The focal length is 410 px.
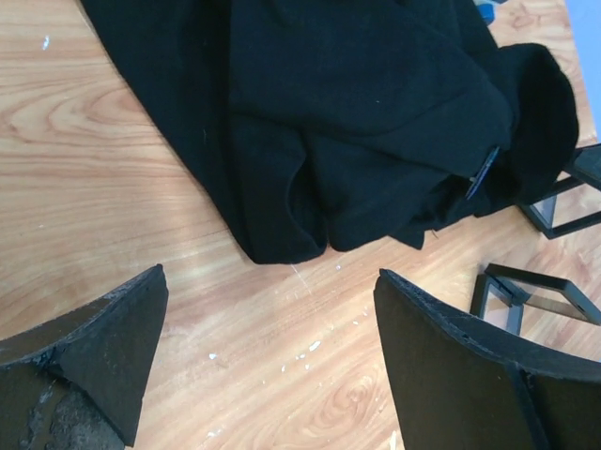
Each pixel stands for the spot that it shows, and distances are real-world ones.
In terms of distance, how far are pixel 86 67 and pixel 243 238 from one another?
0.12m

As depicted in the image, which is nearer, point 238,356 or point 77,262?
point 77,262

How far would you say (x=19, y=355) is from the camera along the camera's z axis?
67mm

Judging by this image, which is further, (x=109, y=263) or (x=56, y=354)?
(x=109, y=263)

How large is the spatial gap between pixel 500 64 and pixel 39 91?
0.979 ft

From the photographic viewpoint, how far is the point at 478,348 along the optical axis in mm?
81

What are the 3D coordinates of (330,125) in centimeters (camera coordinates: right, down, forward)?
(1.5, -5.1, 20.9)

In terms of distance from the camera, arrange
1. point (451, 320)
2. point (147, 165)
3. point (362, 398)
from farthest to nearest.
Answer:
point (362, 398)
point (147, 165)
point (451, 320)

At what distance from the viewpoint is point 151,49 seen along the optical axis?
8.10 inches

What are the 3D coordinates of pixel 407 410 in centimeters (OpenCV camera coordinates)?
(2.9, 5.2, 11.4)

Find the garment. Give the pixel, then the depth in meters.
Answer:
(357,112), 0.210 meters

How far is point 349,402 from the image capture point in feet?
0.88

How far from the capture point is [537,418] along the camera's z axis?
2.38 inches

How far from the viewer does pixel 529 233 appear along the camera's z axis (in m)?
0.45

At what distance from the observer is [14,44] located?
6.80 inches

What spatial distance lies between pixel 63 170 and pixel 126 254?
48mm

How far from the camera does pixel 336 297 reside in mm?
271

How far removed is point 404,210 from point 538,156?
174 mm
